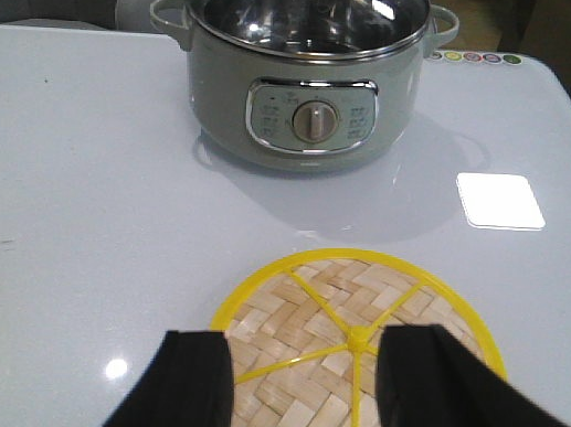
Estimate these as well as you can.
distant one of the woven lid near 356,344, the spot at 519,189	The spot at 519,189
camera-nearest of the spot at 560,394 and the spot at 245,259	The spot at 560,394
depth at the spot at 32,151	568 mm
distance camera to the spot at 202,303	443 mm
